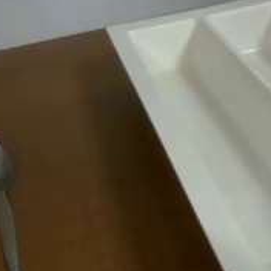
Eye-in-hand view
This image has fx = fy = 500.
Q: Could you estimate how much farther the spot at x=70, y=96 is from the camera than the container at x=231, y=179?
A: 11.1 cm
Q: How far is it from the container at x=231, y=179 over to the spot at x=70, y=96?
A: 18.8 cm
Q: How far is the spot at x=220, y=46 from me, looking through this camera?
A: 46.1 cm
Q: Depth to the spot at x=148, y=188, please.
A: 37.1 cm
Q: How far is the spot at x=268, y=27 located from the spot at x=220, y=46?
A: 8.4 cm
